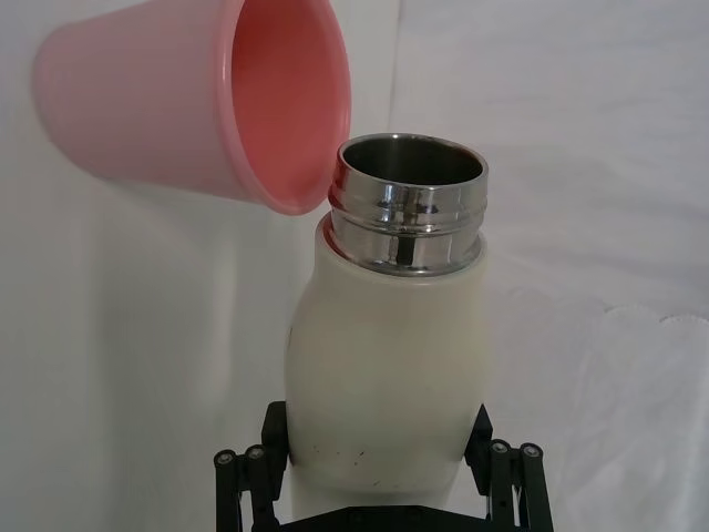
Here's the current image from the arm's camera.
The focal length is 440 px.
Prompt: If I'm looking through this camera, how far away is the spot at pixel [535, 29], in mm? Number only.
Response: 360

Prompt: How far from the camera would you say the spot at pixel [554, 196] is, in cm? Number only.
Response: 36

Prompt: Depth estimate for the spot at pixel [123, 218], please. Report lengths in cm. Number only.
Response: 17

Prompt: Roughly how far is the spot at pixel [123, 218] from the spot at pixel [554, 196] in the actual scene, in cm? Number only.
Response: 33

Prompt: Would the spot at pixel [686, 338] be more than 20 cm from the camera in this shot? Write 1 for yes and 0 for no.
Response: 1

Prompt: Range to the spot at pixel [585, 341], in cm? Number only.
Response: 36

